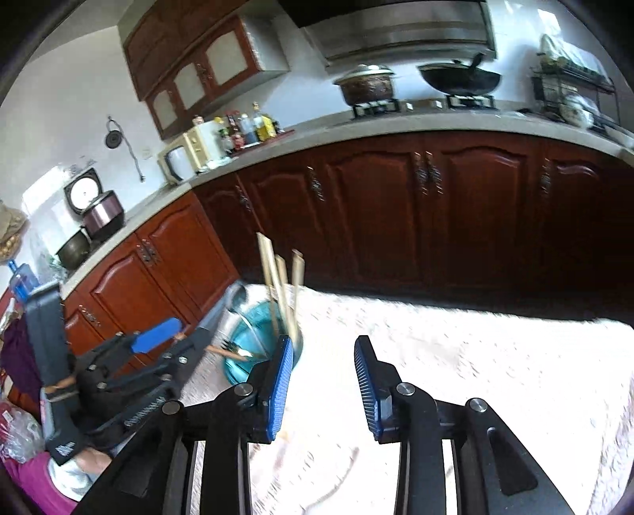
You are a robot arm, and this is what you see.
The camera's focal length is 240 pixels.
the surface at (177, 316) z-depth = 120.3 cm
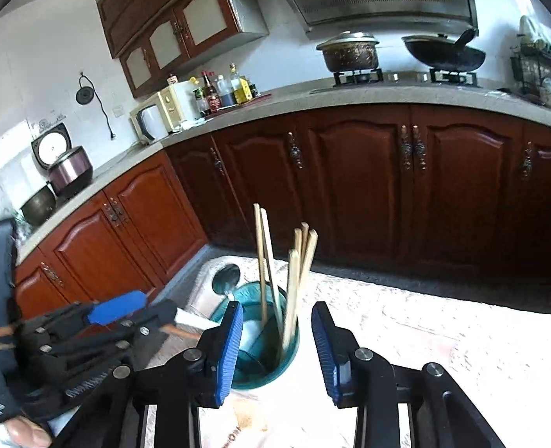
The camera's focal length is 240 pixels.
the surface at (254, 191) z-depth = 110.5 cm
